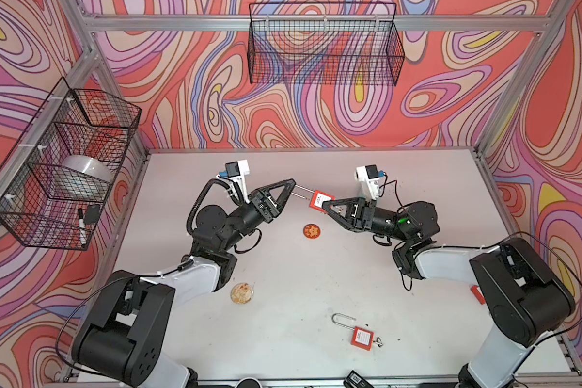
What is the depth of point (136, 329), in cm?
45.1
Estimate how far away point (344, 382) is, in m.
0.770
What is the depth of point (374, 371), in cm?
79.4
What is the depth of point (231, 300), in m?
0.890
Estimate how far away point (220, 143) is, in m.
1.257
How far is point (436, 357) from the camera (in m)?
0.827
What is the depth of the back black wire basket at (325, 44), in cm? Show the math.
Endpoints: (325, 2), (325, 85)
Actual size ≈ 23.7 cm
Size in the image = 85 − 2 = 83 px
Focal length ≈ 360 px
Depth = focal length × actual size ÷ size in the image = 360 × 23.7 ÷ 83 = 102.8 cm
